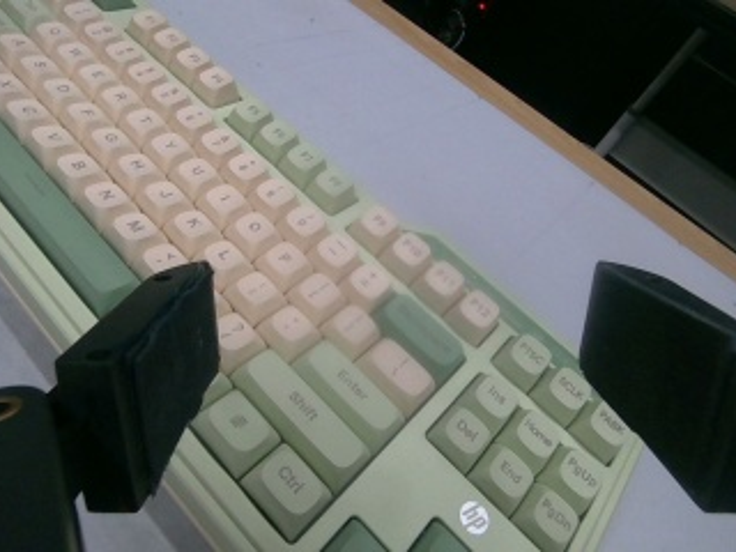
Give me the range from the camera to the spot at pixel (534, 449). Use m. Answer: 0.176 metres.
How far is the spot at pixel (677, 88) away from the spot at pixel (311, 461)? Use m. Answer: 1.633 metres.
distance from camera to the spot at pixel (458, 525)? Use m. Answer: 0.159 metres.
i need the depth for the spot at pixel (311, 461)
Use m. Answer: 0.155 metres.
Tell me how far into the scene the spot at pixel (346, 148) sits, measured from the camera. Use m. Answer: 0.316 metres.
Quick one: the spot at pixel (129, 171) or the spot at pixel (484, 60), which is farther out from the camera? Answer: The spot at pixel (484, 60).
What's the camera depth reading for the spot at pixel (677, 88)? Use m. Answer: 1.400 metres.
